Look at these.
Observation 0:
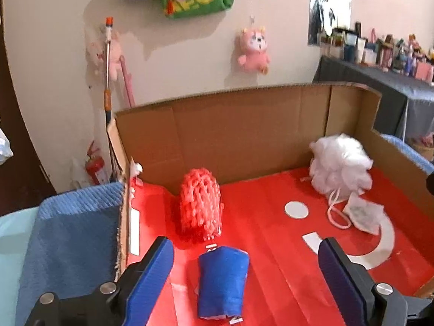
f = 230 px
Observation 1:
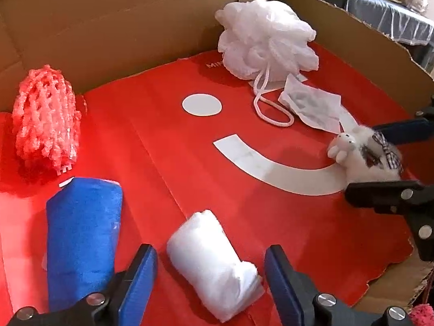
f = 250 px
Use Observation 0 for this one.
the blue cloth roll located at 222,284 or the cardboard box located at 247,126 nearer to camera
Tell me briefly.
The blue cloth roll.
